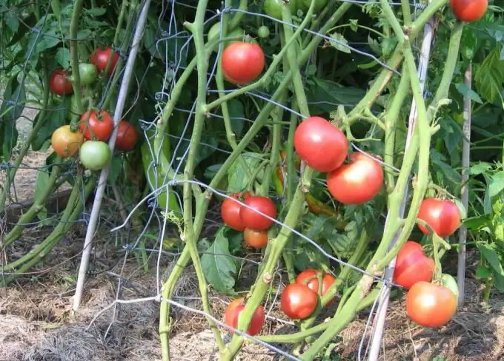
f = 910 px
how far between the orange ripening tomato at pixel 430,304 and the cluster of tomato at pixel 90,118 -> approx. 0.74 m
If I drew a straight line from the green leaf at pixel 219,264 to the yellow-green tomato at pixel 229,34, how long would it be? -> approx. 0.44 m
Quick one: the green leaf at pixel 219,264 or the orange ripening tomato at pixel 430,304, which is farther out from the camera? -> the green leaf
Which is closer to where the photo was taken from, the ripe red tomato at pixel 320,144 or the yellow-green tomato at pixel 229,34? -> the ripe red tomato
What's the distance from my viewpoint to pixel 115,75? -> approx. 1.68 m
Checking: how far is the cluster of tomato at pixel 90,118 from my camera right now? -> approx. 1.64 m
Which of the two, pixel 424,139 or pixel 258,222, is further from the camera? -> pixel 258,222
